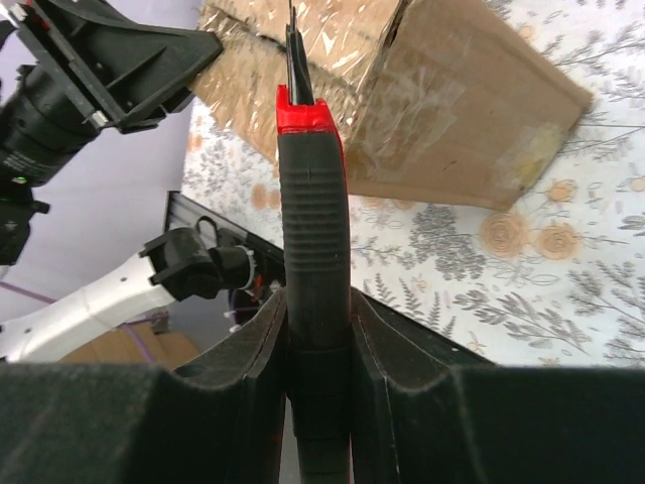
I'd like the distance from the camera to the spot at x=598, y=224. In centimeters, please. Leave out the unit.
28.6
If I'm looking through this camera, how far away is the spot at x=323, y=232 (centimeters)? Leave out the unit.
9.4
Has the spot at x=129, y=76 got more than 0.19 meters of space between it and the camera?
Yes.
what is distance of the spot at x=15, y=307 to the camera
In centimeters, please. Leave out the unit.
65.2
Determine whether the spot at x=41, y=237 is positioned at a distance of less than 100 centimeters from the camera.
Yes.
